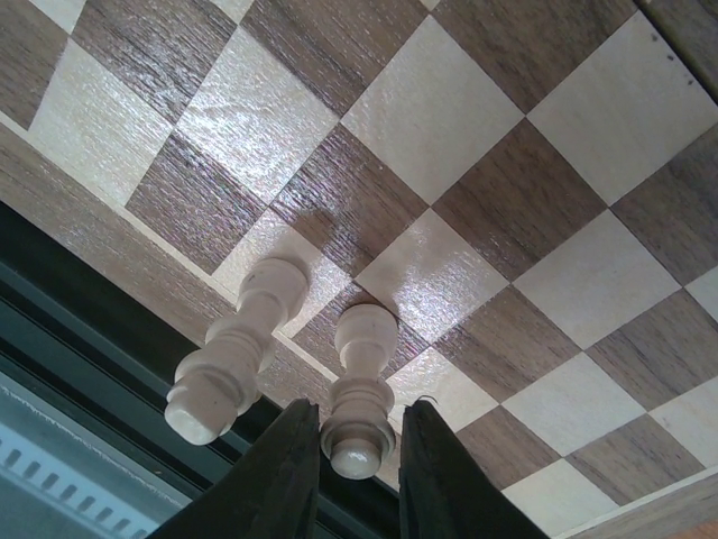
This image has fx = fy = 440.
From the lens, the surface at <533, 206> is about 10.8cm away.
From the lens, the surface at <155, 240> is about 12.8cm away.
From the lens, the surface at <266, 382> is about 14.6cm away.
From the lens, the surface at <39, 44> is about 10.7cm away.
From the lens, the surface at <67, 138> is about 11.7cm away.
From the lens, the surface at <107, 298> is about 18.7cm away.
